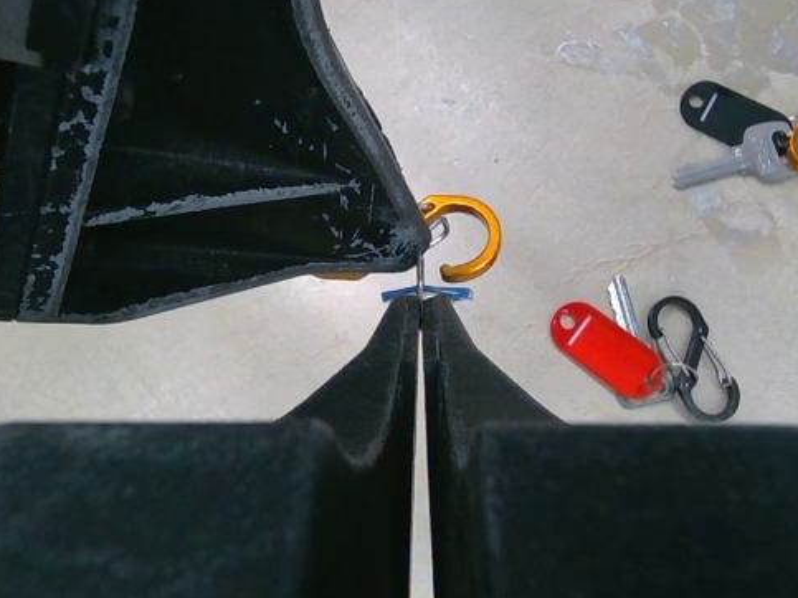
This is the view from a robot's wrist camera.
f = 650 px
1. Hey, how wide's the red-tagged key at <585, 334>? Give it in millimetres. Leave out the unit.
22
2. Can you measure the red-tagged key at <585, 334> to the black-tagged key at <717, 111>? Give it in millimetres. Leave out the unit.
112
